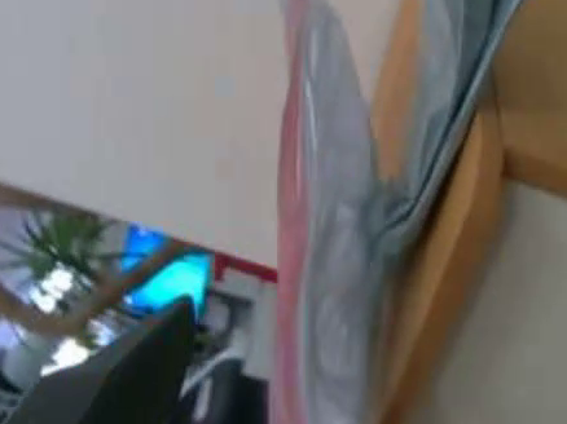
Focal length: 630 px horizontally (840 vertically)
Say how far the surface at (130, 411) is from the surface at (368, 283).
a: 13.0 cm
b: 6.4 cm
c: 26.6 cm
c
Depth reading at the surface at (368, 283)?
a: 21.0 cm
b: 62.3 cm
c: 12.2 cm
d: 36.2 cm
d
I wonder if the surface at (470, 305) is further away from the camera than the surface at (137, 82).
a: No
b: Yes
a
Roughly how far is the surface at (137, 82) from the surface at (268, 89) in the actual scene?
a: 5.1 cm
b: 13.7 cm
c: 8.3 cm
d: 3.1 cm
b
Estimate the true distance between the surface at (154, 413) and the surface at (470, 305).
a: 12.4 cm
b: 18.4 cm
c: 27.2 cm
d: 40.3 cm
c
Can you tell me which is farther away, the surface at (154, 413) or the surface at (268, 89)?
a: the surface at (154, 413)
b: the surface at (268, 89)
b
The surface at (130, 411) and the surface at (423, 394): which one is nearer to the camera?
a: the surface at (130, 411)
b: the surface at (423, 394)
a
